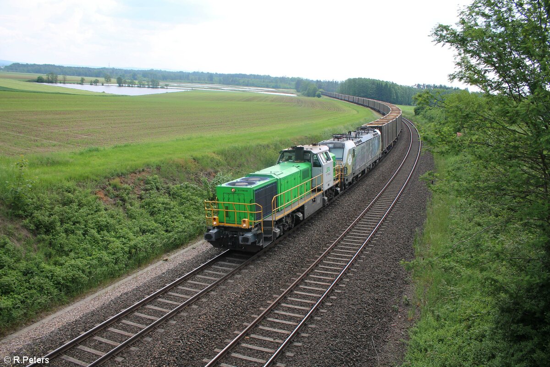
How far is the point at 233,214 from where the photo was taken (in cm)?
1302

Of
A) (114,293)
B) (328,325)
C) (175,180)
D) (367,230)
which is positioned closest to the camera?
(328,325)

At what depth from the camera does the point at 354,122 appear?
49031 millimetres

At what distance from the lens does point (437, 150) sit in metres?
8.27

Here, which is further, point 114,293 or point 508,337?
point 114,293

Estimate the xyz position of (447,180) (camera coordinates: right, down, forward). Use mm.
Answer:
(3833, -66, 8008)

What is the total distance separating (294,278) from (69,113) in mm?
42000

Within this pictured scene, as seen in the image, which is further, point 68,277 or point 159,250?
point 159,250

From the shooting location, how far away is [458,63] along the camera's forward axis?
751cm

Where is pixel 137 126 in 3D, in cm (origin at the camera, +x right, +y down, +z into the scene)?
(-1483, -615, 3872)

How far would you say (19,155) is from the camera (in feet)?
68.6

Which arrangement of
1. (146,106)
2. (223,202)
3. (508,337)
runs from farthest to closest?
(146,106) → (223,202) → (508,337)

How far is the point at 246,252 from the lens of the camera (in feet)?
44.3

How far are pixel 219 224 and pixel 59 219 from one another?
557 centimetres

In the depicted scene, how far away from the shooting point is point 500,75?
6879 mm

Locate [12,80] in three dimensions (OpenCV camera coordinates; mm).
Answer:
(-57203, -22332, 78375)

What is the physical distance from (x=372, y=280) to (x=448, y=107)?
237 inches

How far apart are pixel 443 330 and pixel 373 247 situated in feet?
18.8

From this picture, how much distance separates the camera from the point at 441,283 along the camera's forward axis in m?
10.3

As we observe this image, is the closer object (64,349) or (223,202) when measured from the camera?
(64,349)

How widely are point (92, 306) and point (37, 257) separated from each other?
2754 mm

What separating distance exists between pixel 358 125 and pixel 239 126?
16.0 metres

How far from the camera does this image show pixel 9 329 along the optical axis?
9000 mm
